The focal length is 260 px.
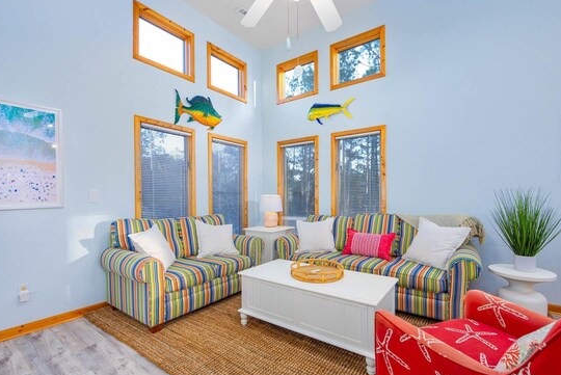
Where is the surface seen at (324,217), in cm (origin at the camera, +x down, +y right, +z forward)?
(44, 63, 373)

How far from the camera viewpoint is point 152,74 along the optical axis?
132 inches

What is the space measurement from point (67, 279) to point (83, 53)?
89.6 inches

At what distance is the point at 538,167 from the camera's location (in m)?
2.64

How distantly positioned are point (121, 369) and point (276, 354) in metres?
1.08

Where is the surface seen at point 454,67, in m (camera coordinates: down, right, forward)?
(-1.41, 2.06, 3.13)

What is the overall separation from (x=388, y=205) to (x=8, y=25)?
14.0 ft

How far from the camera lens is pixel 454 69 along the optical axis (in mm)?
3126

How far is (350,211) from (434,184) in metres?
1.17

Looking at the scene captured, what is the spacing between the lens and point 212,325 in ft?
7.83

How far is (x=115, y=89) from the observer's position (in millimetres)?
3017

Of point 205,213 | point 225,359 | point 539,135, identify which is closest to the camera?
point 225,359

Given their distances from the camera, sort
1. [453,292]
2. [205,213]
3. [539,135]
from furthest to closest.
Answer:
1. [205,213]
2. [539,135]
3. [453,292]

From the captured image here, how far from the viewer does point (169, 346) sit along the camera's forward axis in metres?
2.06

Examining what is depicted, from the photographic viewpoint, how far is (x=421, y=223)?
2873mm

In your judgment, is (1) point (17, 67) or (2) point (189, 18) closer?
(1) point (17, 67)

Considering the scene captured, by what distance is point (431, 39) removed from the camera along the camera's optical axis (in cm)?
327

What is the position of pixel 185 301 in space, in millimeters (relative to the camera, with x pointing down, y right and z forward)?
(1099, -904, 2506)

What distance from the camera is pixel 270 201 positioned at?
4.10 m

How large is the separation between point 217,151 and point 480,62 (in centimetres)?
355

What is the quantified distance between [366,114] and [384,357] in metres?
3.21

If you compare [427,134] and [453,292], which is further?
[427,134]
